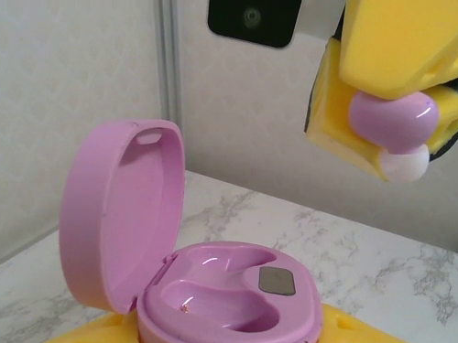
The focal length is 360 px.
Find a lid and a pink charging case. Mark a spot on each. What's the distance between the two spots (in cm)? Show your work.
Lid: at (123, 196), depth ≈ 8.2 cm
Pink charging case: at (229, 311), depth ≈ 7.7 cm
Offset in the image plane ≈ 3.5 cm
Depth offset = 8.2 − 7.7 = 0.5 cm
Total distance = √(offset in the image plane² + depth offset²) = √(3.5² + 0.5²) = 3.5 cm
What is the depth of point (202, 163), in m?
0.877
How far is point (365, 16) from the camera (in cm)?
8.3
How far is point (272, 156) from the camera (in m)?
0.771
